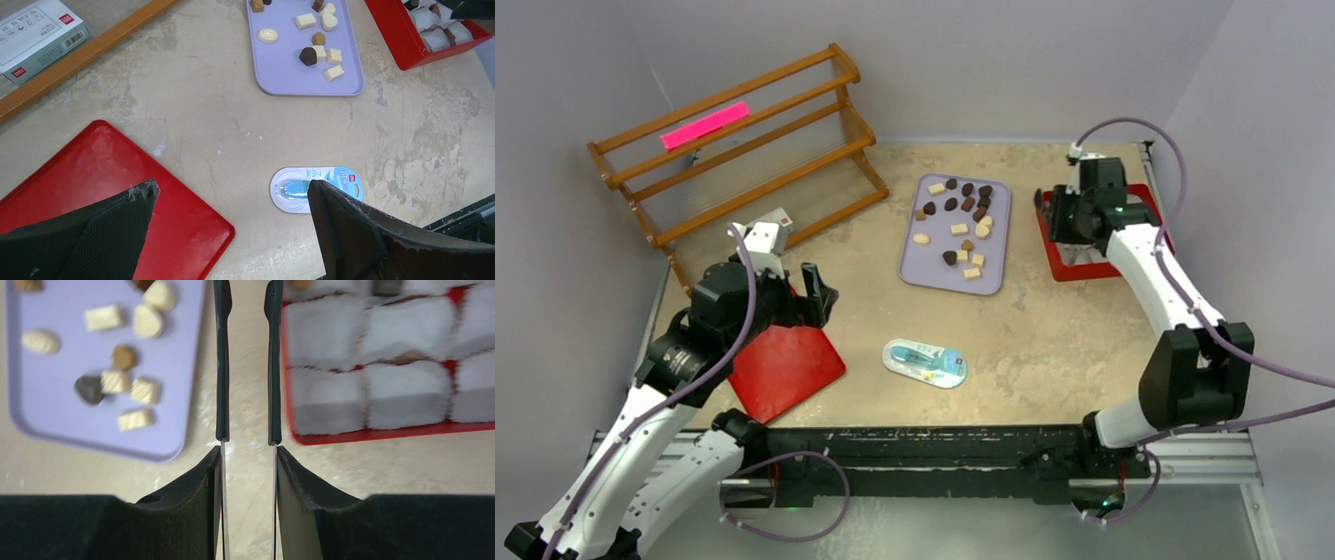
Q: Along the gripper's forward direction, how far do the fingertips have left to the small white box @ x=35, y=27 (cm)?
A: The forward distance from the fingertips along the approach axis to the small white box @ x=35, y=27 is 22.7 centimeters.
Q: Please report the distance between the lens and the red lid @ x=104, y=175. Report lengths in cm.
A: The range from the camera to the red lid @ x=104, y=175 is 32.9 centimeters.
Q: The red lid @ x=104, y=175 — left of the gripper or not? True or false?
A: true
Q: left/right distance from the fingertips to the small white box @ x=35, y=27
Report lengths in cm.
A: The side offset from the fingertips to the small white box @ x=35, y=27 works out to 25.5 centimeters to the left.
